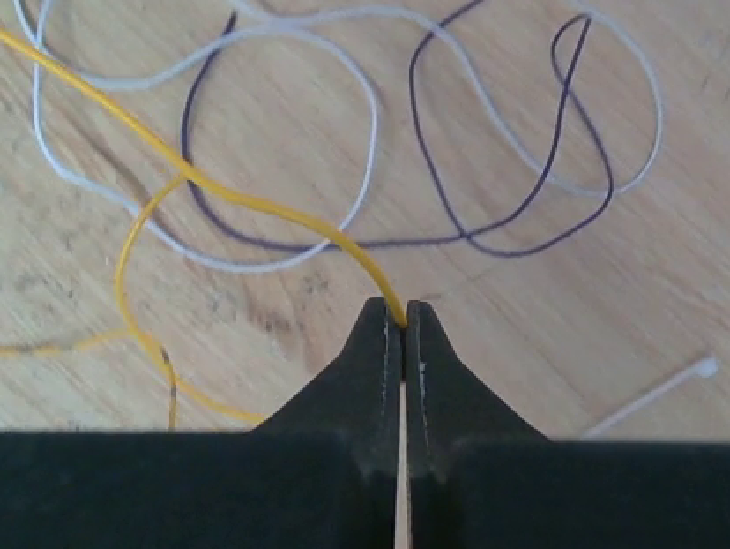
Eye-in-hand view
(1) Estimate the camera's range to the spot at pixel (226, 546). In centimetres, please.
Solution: 3.6 cm
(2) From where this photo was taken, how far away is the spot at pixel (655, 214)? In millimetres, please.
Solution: 289 mm
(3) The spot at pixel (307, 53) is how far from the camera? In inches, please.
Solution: 10.2 in
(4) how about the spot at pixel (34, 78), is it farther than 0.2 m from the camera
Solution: yes
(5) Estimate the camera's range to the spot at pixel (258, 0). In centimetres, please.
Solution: 25.6 cm
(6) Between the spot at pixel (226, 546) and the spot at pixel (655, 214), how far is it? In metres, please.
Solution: 0.288 m
